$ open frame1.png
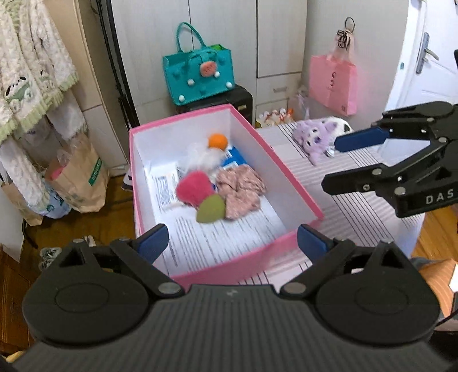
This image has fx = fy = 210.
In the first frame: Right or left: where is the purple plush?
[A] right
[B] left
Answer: A
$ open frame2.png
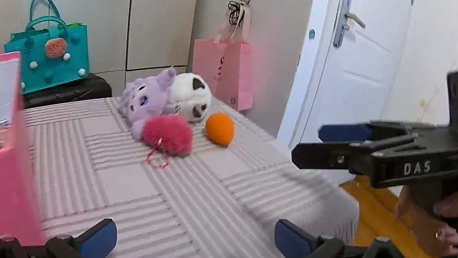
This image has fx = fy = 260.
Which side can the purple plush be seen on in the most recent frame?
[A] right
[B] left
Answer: B
